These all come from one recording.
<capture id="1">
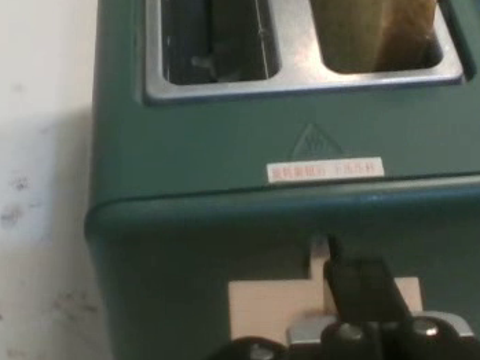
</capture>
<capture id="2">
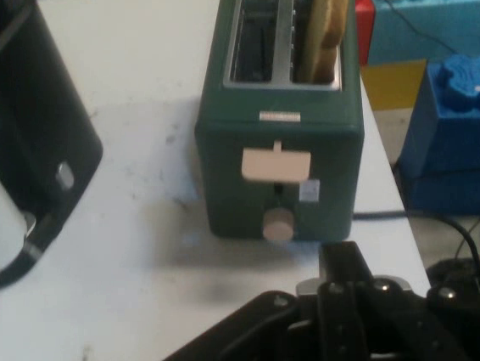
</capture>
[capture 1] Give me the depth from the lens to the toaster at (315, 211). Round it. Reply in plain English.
Estimated at 0.21 metres.

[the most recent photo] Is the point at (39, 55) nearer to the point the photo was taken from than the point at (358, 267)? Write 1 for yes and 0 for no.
0

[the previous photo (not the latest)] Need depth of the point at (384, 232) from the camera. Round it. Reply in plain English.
Maybe 0.22 metres.

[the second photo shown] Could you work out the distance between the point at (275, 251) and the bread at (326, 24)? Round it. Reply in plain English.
It's about 0.21 metres.

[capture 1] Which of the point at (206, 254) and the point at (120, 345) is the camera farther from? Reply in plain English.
The point at (120, 345) is further away.

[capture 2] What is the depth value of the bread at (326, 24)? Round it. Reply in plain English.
About 0.39 metres.

